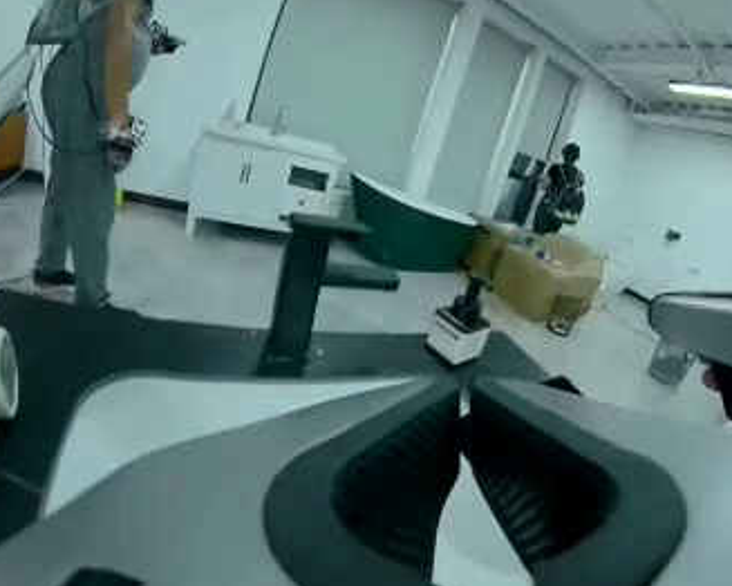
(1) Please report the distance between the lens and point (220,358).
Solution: 43.8 centimeters
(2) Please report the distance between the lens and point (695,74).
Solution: 196.0 centimeters
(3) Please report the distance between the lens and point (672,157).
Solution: 304.4 centimeters
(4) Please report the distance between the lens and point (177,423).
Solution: 38.1 centimeters
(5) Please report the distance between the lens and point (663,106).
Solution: 296.2 centimeters
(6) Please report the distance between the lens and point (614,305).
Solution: 327.2 centimeters
